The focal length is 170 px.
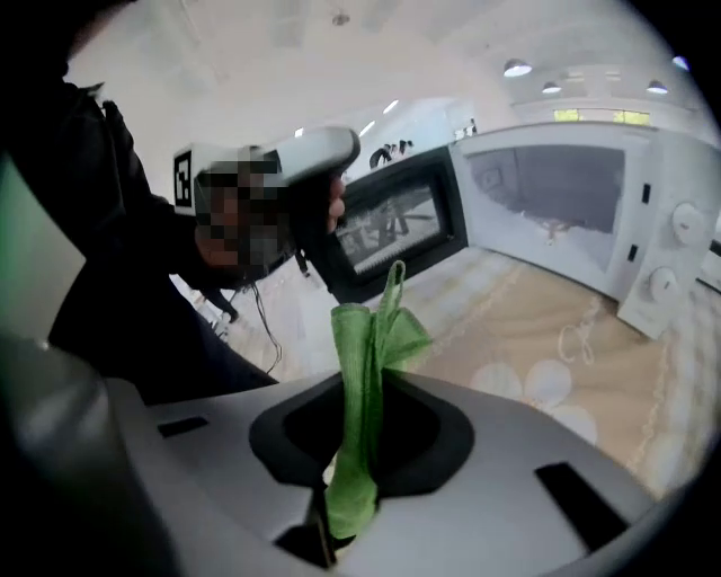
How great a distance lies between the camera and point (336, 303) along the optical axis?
47.0cm

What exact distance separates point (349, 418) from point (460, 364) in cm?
19.2

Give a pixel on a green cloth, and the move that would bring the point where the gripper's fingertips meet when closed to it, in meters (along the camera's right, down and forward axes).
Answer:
[363, 339], offset (0.007, -0.021, -0.007)

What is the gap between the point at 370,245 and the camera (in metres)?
0.351

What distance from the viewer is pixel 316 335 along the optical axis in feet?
1.308

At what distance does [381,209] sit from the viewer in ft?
1.026

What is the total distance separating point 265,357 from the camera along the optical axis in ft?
5.639

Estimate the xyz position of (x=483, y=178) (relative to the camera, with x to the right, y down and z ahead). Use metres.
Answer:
(0.266, -0.240, 0.294)

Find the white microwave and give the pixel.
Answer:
[586, 215]

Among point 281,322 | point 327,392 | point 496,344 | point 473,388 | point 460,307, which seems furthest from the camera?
point 281,322

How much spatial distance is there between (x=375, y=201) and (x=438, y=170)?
14.4 centimetres

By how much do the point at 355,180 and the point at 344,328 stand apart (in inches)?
10.51

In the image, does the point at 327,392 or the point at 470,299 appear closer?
the point at 327,392

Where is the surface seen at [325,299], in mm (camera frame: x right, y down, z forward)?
(-119, 38, 517)

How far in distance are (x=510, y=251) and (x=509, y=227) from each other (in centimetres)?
10.7

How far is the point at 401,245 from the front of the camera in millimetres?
363

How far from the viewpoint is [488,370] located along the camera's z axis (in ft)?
0.598

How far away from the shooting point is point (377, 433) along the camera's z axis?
8.5cm

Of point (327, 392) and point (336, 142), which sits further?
point (336, 142)
